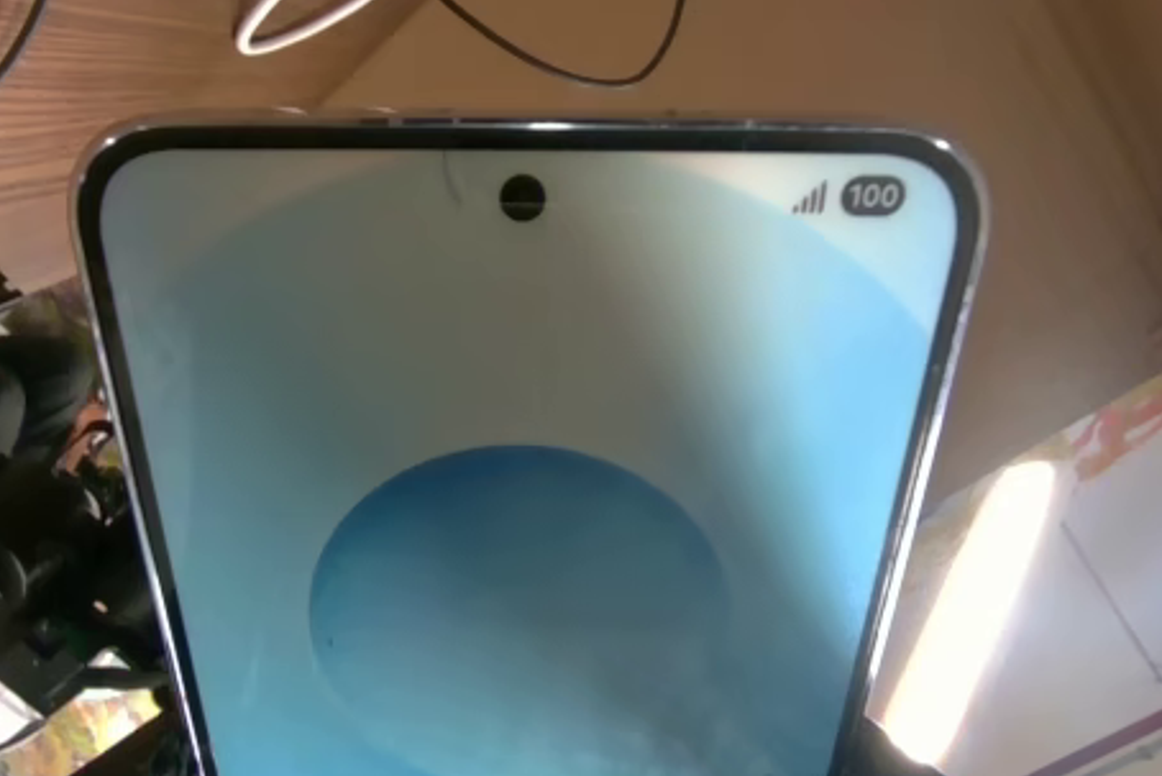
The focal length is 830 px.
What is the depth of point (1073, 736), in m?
2.171
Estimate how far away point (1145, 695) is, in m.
2.211
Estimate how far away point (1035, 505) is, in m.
2.201
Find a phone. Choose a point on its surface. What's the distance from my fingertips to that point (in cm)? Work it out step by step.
Where the fingertips would meet: pixel (510, 752), depth ≈ 9.5 cm
Phone: pixel (525, 362), depth ≈ 6.9 cm
Forward = object depth − fingertip depth = 6.9 − 9.5 = -2.6 cm
Right of the fingertips ≈ 0.2 cm
Down from the fingertips ≈ -4.2 cm
Straight-line distance = √(forward² + right² + down²) = √((-2.6)² + 0.2² + (-4.2)²) = 4.9 cm
